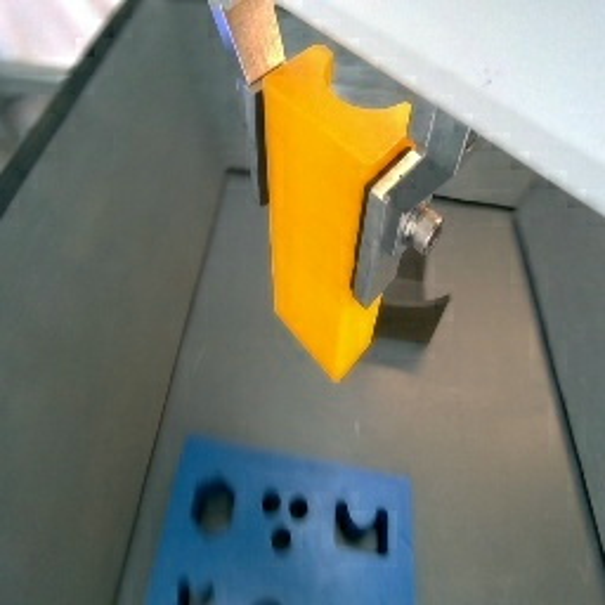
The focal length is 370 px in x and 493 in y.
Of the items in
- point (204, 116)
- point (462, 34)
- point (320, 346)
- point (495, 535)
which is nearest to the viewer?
point (462, 34)

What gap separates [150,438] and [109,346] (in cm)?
8.9

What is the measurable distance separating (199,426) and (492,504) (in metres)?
0.339

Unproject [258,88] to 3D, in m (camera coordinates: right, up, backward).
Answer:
(-0.013, 0.058, -0.131)

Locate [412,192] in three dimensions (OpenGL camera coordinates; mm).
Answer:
(34, 24, -107)

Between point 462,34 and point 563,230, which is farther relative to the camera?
point 563,230

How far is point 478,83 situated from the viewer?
6.7 cm

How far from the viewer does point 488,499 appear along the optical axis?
0.411 meters

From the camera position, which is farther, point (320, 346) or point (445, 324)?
point (445, 324)

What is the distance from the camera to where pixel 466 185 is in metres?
0.623

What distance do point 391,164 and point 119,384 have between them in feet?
1.221

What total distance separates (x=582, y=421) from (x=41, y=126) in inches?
26.92

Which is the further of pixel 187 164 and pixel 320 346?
pixel 187 164

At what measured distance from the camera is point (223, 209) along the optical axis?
601 mm

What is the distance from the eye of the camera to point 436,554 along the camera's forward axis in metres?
0.383

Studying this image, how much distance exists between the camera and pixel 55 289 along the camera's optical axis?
36.8cm

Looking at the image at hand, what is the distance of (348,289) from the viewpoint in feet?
0.482

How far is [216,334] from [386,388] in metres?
0.227

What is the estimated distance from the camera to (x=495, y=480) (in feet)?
1.380

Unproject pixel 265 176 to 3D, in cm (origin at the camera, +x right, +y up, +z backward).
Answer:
(-1.2, 3.9, -15.0)

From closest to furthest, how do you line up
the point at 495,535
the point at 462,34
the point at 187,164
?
the point at 462,34 < the point at 495,535 < the point at 187,164

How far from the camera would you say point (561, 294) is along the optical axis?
517 millimetres

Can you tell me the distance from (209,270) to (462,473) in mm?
386
